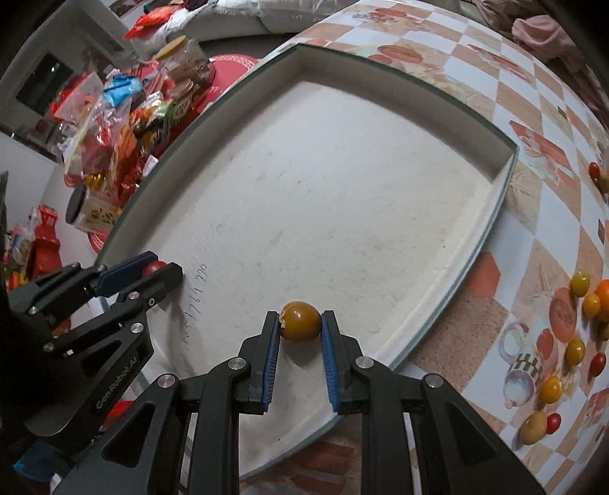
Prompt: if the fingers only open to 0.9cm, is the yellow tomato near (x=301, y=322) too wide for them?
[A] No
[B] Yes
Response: [B] Yes

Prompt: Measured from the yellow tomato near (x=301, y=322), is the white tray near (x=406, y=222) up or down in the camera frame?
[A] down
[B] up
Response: [B] up

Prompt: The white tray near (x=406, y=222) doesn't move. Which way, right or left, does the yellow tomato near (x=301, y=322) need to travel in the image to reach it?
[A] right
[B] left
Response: [A] right

